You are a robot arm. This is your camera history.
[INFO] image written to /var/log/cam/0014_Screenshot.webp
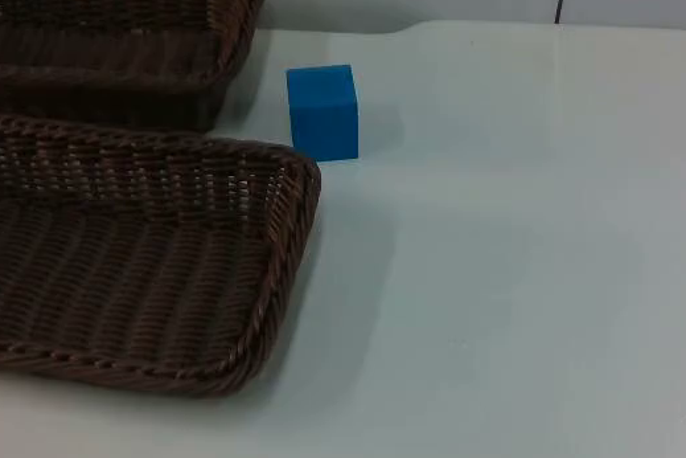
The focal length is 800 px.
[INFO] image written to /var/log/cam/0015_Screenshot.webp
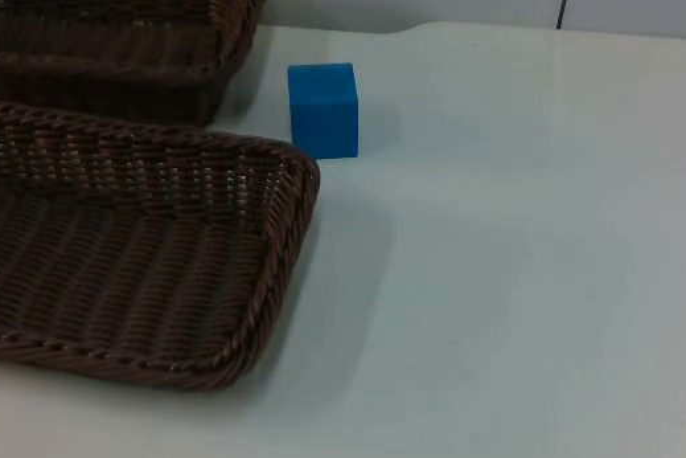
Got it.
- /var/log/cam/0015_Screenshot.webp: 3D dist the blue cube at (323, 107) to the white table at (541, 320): 8 inches.
